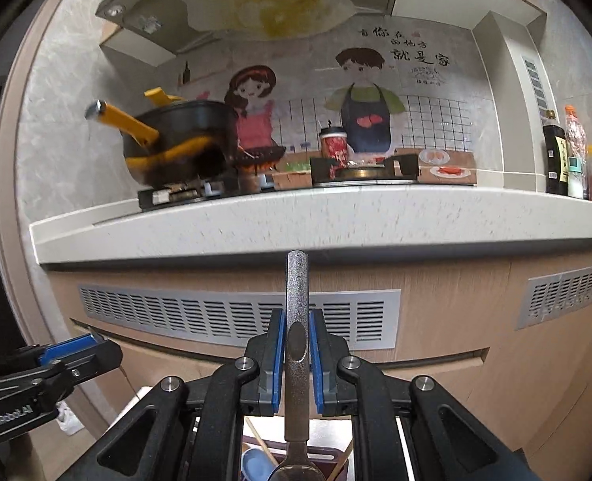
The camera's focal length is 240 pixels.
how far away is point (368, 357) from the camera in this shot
26.7 centimeters
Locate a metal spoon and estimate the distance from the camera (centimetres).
(296, 399), 10.0 centimeters
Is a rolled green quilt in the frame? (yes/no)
No
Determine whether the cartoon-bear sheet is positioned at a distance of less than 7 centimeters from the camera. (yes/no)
Cartoon-bear sheet not found
